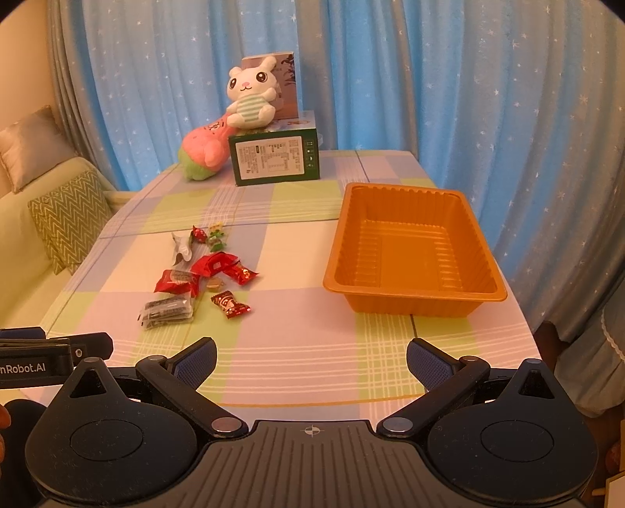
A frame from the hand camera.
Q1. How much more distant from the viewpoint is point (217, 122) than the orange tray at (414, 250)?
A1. ~26.2 centimetres

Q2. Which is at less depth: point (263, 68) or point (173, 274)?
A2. point (173, 274)

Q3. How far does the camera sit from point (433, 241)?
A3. ~47.2 centimetres

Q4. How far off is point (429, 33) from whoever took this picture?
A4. ~58.9 centimetres

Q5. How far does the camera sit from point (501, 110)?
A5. ~64.3 centimetres

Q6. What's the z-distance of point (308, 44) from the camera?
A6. ~65.8 centimetres

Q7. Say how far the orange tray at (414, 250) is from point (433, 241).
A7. ~4.9 centimetres

